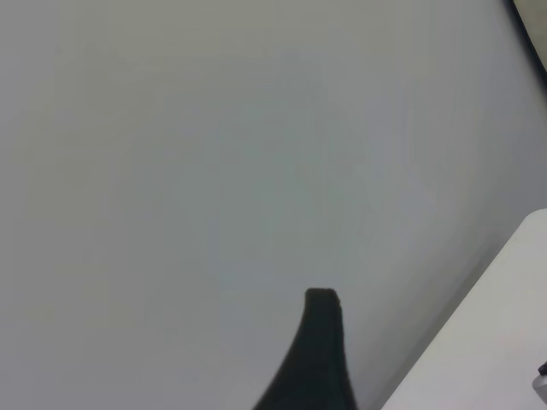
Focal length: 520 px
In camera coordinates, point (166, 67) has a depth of 65.9 cm.
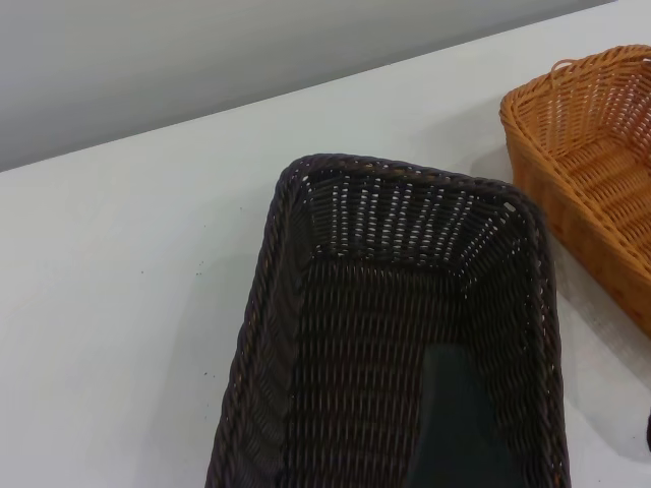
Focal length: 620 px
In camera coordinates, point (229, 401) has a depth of 37.1 cm.
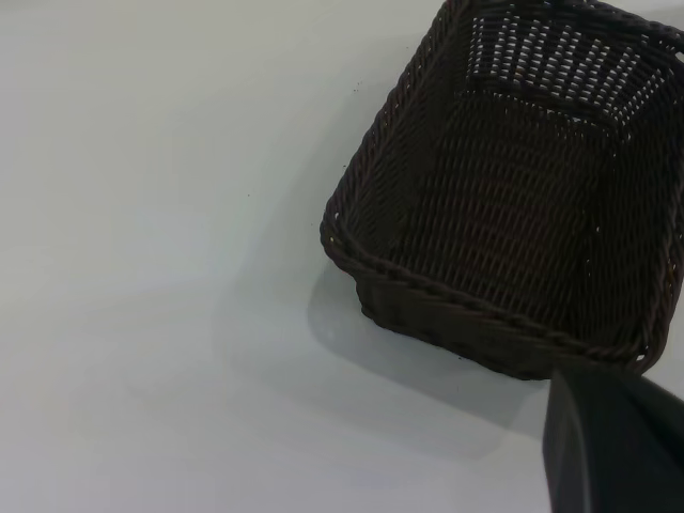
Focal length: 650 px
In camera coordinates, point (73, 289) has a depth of 47.4 cm.
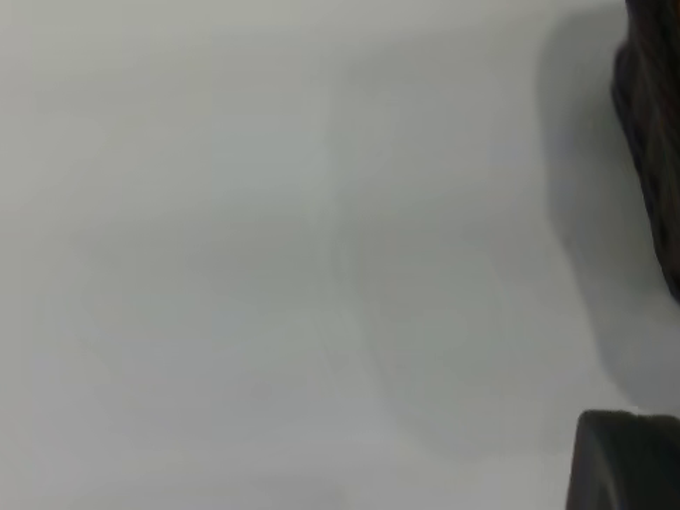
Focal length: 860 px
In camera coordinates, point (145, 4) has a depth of 45.2 cm.
